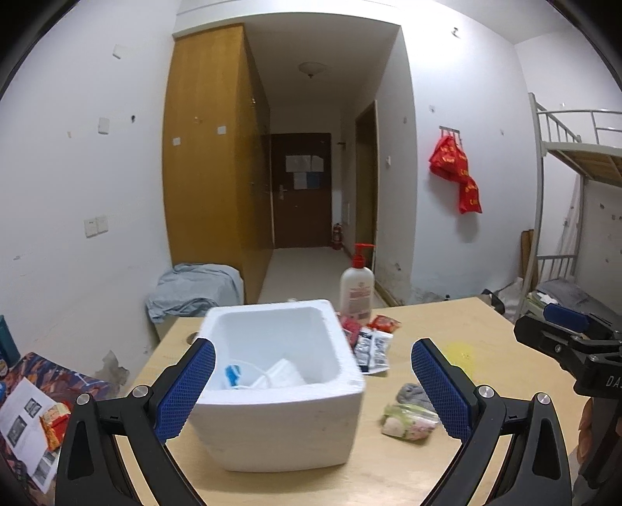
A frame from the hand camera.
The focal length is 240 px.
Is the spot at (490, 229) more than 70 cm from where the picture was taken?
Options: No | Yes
Yes
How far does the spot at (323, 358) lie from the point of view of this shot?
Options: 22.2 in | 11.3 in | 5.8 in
11.3 in
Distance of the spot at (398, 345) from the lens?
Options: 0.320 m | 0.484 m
0.484 m
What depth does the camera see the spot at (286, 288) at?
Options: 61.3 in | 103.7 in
103.7 in
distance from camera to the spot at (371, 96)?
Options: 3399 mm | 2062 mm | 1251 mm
2062 mm
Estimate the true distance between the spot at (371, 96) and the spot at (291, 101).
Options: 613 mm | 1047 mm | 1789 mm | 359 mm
1789 mm
